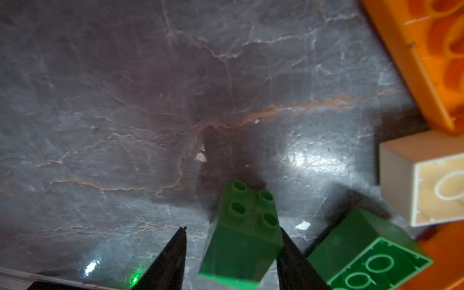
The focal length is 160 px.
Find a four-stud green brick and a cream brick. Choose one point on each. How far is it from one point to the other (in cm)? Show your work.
Four-stud green brick: pixel (244, 233), depth ~ 7.3 cm
Cream brick: pixel (421, 180), depth ~ 6.6 cm
Gap in the image plane ~ 7.5 cm
Depth gap = 7.3 - 6.6 = 0.7 cm
Total distance = sqrt(gap in the image plane**2 + depth gap**2) = sqrt(7.5**2 + 0.7**2) = 7.5 cm
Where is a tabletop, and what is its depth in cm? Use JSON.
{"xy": [125, 100], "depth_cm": 8.8}
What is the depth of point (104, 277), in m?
0.157
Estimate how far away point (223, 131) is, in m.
0.089
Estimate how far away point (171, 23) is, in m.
0.072
